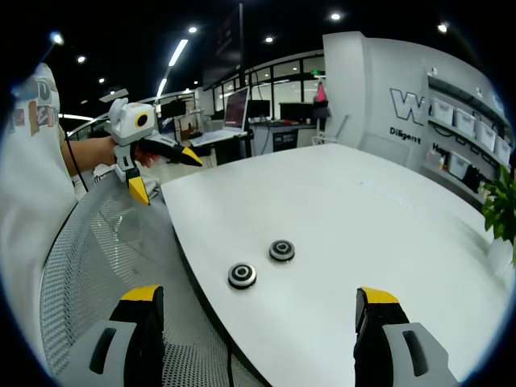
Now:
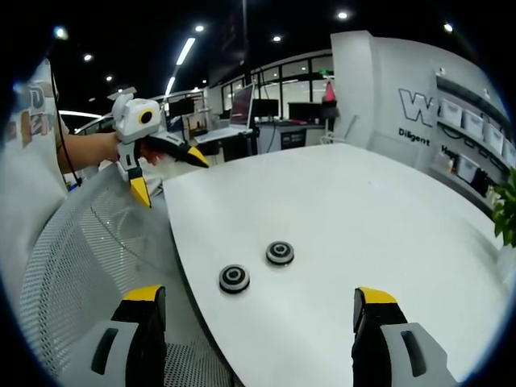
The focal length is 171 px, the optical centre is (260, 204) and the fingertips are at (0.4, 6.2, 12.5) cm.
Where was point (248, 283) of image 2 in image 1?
[255, 280]
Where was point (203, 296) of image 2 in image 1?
[213, 292]
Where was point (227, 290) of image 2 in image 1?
[236, 286]
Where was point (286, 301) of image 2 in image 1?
[291, 295]
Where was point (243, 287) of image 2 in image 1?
[250, 283]
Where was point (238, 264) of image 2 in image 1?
[245, 262]
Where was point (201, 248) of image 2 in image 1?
[205, 248]
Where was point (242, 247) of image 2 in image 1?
[243, 246]
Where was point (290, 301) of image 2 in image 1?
[295, 295]
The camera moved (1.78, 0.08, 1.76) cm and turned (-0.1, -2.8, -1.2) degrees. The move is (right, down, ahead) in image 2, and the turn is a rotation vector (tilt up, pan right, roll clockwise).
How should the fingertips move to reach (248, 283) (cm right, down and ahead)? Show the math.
Same point in image 1: (255, 280)
Lens distortion: small
With the camera's turn undone = (255, 280) rotated by (0.1, 2.8, 1.2) degrees = (262, 280)
Disparity in x = 262 - 248 = 14 px
Pixels from centre = 262 - 260 = 2 px
Depth = (focal length · move right - pixels from centre · move ahead) / disparity = (171 · 1.78 - 2 · 1.76) / 14 = (304.38 - 3.52) / 14 = 300.86 / 14 = 21.5 cm
Right of the camera ≈ -1.5 cm
Down from the camera ≈ 10.9 cm
From the fingertips = (right, down, depth) - fingertips = (-1.5, 10.9, 21.5) - (0.4, 6.2, 12.5) = (-1.9, 4.7, 9.0) cm
Between the fingers? no
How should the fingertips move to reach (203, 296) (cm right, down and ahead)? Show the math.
Same point in image 1: (213, 292)
Lens distortion: too large to triangulate
Estimated depth ≈ 19.9 cm
Right of the camera ≈ -7.7 cm
Down from the camera ≈ 12.5 cm
From the fingertips = (right, down, depth) - fingertips = (-7.7, 12.5, 19.9) - (0.4, 6.2, 12.5) = (-8.1, 6.3, 7.4) cm
Between the fingers? no
